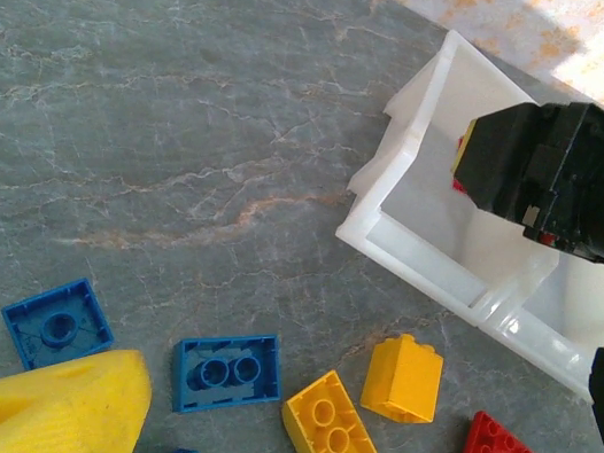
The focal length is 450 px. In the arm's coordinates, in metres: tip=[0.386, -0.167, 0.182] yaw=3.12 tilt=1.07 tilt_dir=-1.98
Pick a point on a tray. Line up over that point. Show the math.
Tray: pixel (412, 260)
Going straight down, the gripper lands at: (183, 414)
Error right in the picture ~ 0.119 m
Error up in the picture ~ 0.092 m
Picture right, in the arm's axes = (cos(yaw), sin(yaw)) = (cos(3.12), sin(3.12)) = (-1.000, 0.022)
Picture up, in the arm's axes = (-sin(yaw), cos(yaw)) = (-0.022, -1.000)
Move = error right * picture right + error up * picture up = 0.119 * (-1.000, 0.022) + 0.092 * (-0.022, -1.000) = (-0.121, -0.089) m
New position = tip + move = (0.386, -0.167) + (-0.121, -0.089) = (0.265, -0.256) m
Length of the move = sqrt((-0.121)**2 + (-0.089)**2) = 0.150 m
Lined up before the move (within 0.02 m)? 0.150 >= 0.02, so no
